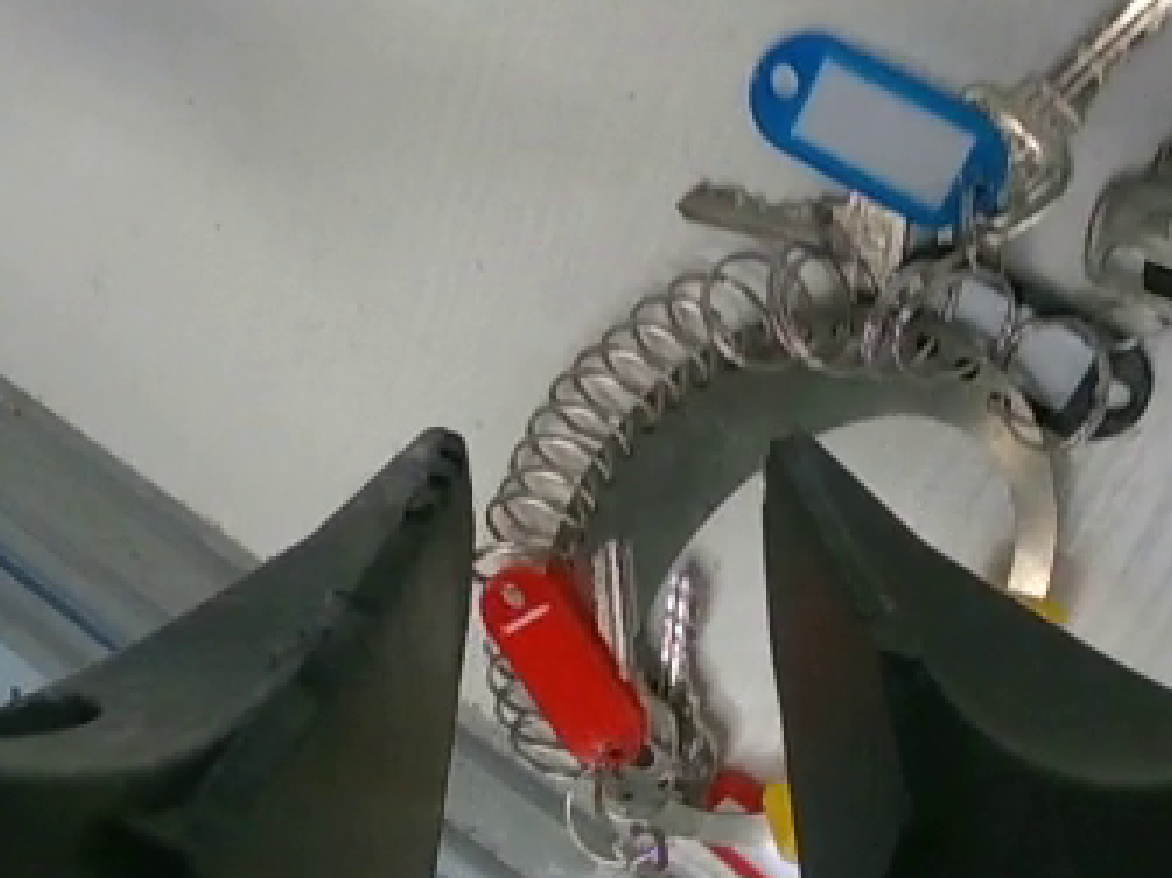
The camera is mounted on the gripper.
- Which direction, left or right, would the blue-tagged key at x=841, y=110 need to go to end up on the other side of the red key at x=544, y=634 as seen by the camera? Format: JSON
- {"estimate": "left"}
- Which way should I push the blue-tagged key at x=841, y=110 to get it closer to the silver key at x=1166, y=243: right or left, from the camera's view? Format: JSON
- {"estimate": "right"}
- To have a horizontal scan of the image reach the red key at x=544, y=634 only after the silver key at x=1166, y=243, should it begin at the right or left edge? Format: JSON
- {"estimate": "right"}
